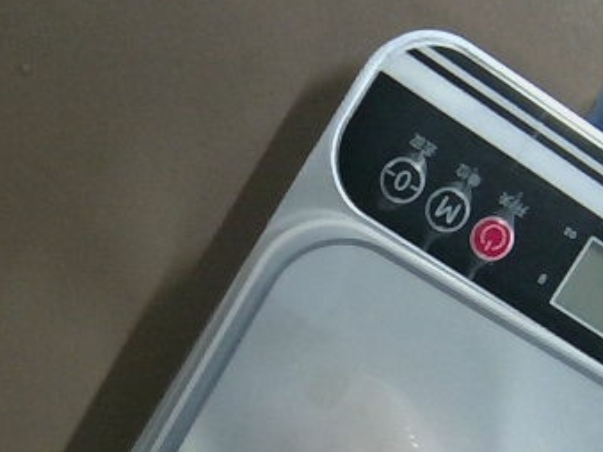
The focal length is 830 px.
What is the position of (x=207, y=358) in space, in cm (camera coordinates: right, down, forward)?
(-2.3, 3.2, 19.7)

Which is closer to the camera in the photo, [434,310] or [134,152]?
[434,310]

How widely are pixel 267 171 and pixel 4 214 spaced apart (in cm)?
7.3

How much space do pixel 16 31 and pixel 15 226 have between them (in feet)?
0.169

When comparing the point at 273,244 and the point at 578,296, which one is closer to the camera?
the point at 273,244

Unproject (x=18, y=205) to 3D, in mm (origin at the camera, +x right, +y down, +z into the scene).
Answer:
(-77, -6, 223)

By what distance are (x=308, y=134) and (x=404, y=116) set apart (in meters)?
0.030

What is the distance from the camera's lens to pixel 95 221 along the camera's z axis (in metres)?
0.226

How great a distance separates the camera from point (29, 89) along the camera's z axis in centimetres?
22.2

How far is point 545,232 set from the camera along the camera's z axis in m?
0.224

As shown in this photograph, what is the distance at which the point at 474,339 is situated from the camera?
207mm

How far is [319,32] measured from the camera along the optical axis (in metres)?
0.233

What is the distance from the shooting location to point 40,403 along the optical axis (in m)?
0.227

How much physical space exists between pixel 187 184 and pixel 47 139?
39mm

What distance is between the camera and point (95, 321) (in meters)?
0.228

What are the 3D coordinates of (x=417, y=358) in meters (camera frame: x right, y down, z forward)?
(0.029, 0.033, 0.205)

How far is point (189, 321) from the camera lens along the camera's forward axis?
23.2cm

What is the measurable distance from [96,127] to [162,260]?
0.040 meters

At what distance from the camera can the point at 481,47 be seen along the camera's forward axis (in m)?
0.240

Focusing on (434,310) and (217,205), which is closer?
(434,310)

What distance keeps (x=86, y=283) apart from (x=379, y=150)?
0.088m
